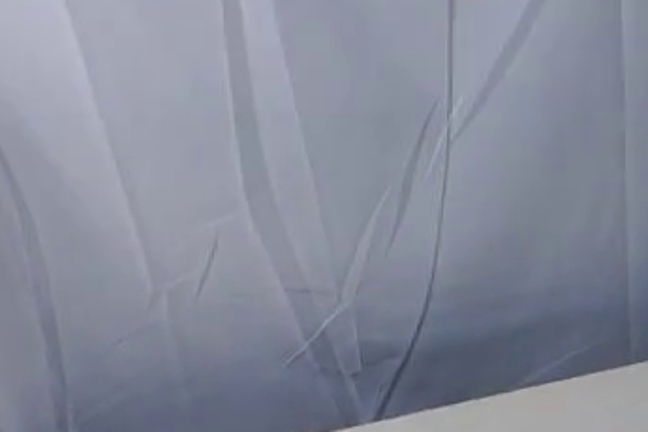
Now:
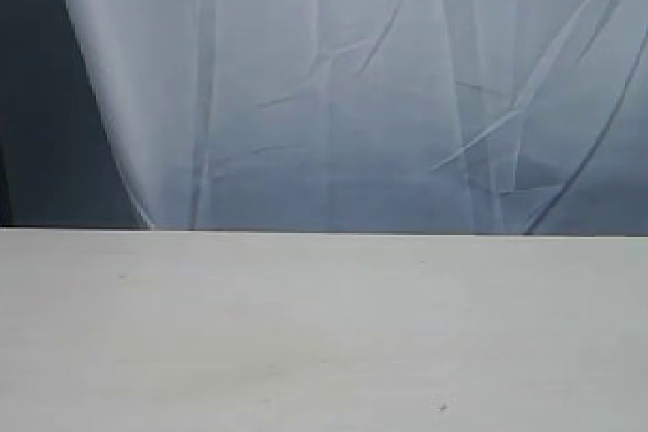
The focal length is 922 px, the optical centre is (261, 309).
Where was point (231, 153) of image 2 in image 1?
[92, 396]
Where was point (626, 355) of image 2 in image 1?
out of view
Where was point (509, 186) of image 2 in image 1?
[357, 366]
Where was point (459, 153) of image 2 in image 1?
[304, 347]
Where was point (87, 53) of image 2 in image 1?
out of view
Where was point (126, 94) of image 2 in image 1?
out of view
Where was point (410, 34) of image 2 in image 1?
[233, 258]
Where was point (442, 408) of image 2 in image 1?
out of view
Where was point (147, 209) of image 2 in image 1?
out of view
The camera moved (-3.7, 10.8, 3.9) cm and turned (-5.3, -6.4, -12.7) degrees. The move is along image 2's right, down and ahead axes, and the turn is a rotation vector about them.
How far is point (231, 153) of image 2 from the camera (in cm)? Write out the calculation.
In image 1: (92, 396)
Lens distortion: small
Without the rotation = (92, 396) rotated by (5.3, 6.4, 12.7) degrees = (191, 283)
Disparity in y = 283 - 153 = 130 px
Pixels from centre = 283 - 309 = -26 px
Depth = (focal length * move down - pixels from centre * move ahead) / disparity = (922 * 10.8 - (-26) * 3.9) / 130 = (9957.6 - (-101.4)) / 130 = 10059 / 130 = 77.4 cm
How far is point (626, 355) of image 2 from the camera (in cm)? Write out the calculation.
In image 1: out of view, so can't triangulate
Depth ~ 53.7 cm
